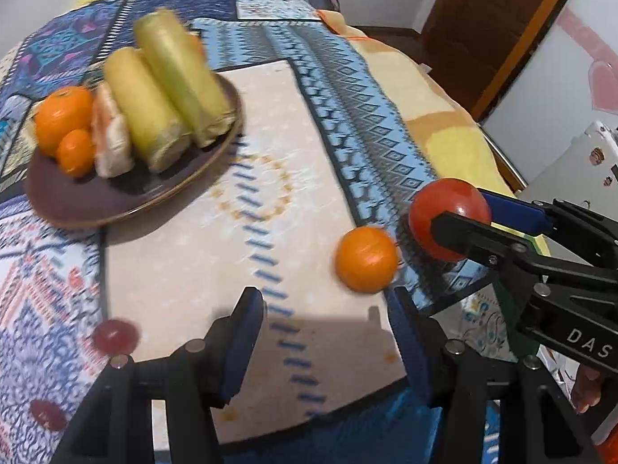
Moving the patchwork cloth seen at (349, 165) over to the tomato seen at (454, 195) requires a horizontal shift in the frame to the right.
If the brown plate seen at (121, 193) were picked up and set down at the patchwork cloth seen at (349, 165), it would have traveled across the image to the right.
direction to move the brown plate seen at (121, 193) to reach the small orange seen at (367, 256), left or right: right
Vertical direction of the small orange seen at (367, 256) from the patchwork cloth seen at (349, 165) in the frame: down
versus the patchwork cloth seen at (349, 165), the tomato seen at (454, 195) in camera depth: closer
